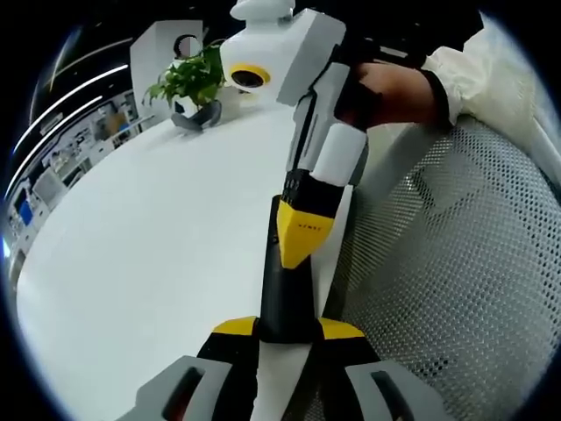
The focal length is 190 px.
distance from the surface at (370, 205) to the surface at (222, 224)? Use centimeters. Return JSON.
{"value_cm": 16.8}

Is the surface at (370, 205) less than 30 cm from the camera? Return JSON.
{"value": true}

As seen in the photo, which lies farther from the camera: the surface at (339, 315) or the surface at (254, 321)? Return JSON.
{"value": "surface at (339, 315)"}

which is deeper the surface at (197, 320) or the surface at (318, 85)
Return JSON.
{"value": "surface at (197, 320)"}

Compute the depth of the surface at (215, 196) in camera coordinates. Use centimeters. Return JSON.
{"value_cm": 23.3}

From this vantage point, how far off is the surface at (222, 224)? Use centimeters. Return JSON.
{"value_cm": 19.8}

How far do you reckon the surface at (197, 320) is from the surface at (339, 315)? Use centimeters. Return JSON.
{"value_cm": 11.7}

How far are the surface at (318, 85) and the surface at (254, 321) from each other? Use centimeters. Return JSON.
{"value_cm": 15.1}

